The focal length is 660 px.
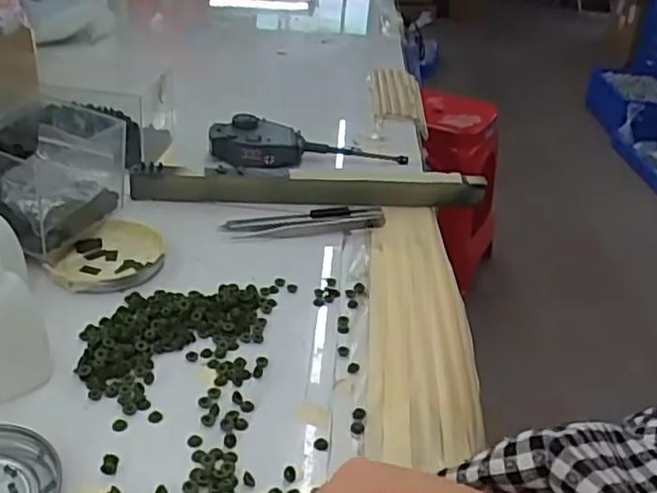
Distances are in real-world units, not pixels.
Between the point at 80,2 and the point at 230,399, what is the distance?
2.465 feet

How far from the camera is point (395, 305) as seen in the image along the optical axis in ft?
1.405

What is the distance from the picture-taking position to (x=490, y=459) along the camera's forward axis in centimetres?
21.8

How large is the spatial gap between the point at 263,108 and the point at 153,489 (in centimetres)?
109.7

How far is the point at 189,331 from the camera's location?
0.396 meters

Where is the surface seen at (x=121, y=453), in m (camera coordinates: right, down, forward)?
(-0.100, 0.100, 0.315)

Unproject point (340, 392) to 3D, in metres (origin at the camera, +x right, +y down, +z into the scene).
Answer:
(0.007, 0.082, 0.369)

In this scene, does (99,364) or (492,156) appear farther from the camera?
(492,156)

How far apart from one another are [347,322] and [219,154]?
26.4 cm

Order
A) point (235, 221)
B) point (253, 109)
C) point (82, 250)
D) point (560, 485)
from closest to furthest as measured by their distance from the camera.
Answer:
point (560, 485)
point (82, 250)
point (235, 221)
point (253, 109)

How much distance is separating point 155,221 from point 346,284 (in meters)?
0.155

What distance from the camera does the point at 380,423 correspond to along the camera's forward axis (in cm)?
34.4

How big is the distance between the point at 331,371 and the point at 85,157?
0.800 feet

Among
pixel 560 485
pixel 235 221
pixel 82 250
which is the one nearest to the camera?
pixel 560 485

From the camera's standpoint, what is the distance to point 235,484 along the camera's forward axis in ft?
1.003

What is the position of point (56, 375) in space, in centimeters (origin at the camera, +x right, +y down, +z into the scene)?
(-14.8, 7.0, 35.5)

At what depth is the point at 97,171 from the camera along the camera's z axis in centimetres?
47.4

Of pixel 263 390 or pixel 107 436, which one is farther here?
pixel 263 390

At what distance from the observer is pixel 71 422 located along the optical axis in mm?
330

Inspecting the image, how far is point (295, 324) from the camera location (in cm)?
41.8

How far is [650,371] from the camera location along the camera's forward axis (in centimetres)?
188.4

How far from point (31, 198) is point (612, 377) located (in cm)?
177.8

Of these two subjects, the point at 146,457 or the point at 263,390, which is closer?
the point at 146,457
